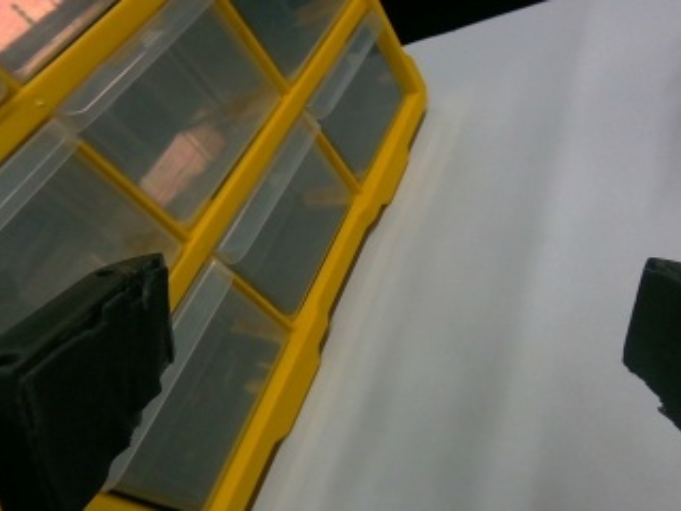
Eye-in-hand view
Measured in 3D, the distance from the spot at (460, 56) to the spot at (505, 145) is 15.7 cm.
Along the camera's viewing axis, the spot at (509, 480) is 20.5 cm out.
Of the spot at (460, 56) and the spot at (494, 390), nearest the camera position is the spot at (494, 390).
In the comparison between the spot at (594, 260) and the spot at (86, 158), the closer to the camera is the spot at (86, 158).
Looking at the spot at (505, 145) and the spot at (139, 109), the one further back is the spot at (505, 145).
